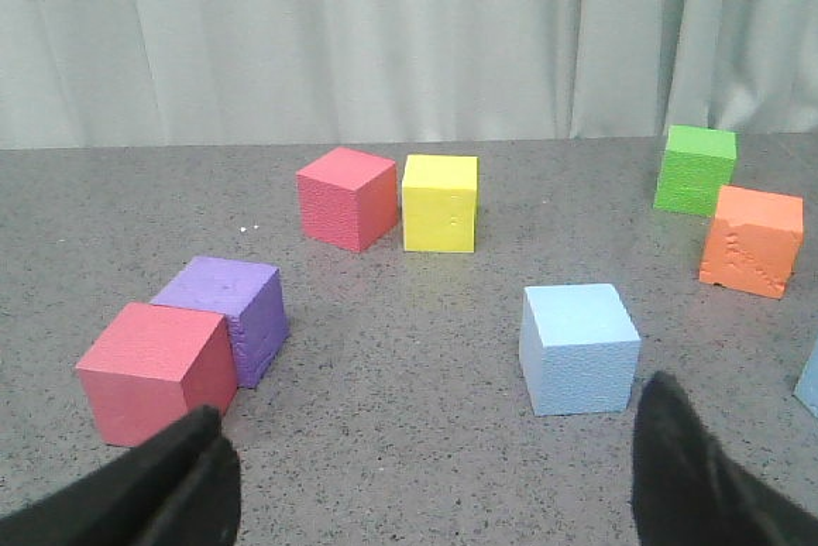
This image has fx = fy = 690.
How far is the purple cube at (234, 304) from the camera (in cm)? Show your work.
Physical span ≈ 8.0 cm
Edges: (189, 262), (279, 346)
Apparent span = √((279 - 189)² + (346 - 262)²) = 123 px
Distance from the camera = focal length · physical span / apparent span = 690 · 8.0 / 123 = 44.9 cm
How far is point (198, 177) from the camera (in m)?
0.695
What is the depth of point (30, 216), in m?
0.628
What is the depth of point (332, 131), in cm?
76.6
